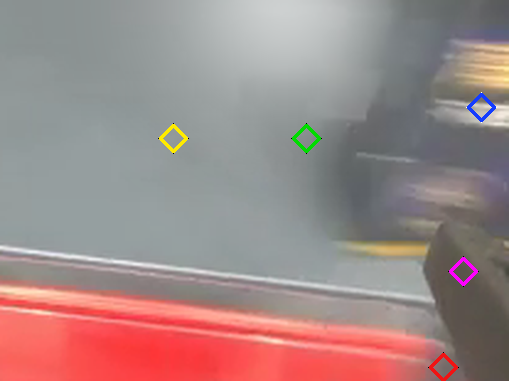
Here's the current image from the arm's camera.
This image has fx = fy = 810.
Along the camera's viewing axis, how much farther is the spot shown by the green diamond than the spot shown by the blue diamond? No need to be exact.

Roughly 6 centimeters.

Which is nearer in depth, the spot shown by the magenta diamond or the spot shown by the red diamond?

The spot shown by the magenta diamond.

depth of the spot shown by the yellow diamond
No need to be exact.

Roughly 25 centimeters.

